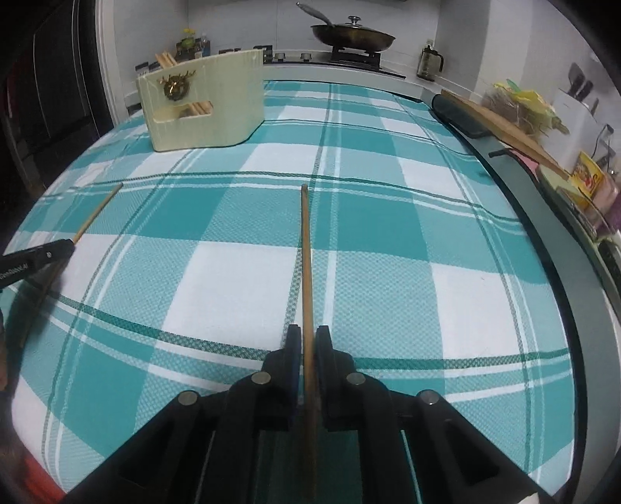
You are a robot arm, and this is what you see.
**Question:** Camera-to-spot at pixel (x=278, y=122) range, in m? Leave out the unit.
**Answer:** 0.317

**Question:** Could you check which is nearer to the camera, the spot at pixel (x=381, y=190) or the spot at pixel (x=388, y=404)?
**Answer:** spot at pixel (x=388, y=404)

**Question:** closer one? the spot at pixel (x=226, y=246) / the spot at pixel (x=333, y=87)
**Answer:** spot at pixel (x=226, y=246)

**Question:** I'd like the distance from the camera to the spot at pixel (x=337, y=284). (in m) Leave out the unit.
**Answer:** 0.152

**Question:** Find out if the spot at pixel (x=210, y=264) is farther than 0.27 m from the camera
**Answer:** No

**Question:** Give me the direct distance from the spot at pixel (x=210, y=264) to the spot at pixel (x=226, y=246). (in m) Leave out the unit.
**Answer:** 0.019

